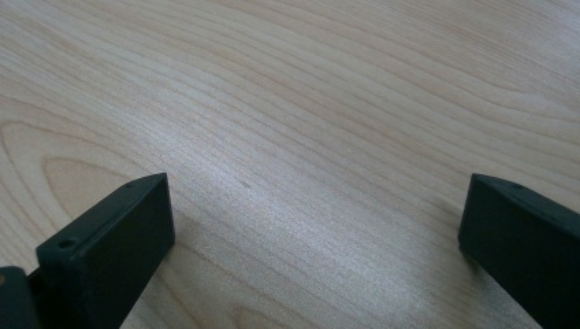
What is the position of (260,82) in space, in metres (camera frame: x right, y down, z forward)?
(-0.012, -0.034, 0.125)

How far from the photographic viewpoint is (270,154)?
0.360ft

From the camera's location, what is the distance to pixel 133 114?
0.387 feet

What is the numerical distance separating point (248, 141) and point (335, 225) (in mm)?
44

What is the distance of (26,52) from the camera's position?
5.26 inches

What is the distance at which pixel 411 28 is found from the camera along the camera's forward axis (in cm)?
14.0

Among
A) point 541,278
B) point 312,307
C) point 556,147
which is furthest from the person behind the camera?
point 556,147

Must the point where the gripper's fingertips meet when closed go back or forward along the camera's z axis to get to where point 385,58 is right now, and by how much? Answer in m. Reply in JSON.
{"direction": "forward", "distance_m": 0.019}

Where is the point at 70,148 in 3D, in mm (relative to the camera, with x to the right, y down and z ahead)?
(-82, -6, 111)

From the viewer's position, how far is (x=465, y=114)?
0.12m

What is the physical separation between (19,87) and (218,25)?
0.289 feet

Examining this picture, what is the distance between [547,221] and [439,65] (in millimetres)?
89

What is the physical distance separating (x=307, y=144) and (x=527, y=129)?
8.6 cm

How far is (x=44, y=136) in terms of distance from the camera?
113 millimetres

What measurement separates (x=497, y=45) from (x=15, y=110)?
208mm

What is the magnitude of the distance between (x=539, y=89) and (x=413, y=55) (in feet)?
0.17

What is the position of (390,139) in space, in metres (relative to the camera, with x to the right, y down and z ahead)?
(0.038, -0.009, 0.112)

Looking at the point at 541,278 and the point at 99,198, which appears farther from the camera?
the point at 99,198

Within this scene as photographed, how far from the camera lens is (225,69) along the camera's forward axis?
129 millimetres

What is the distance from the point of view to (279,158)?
0.357 ft

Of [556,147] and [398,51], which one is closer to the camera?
[556,147]

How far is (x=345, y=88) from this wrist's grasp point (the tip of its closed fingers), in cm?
4.2

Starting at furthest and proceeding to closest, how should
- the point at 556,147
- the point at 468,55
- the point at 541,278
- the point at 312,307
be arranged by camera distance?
the point at 468,55 → the point at 556,147 → the point at 312,307 → the point at 541,278

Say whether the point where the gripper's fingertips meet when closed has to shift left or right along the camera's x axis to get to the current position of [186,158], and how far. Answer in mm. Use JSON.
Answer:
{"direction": "left", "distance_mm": 47}

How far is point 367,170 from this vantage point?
0.349 ft

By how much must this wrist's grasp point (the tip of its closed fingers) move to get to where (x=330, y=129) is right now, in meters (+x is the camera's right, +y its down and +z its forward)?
(0.007, -0.020, 0.002)

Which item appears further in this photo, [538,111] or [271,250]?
[538,111]
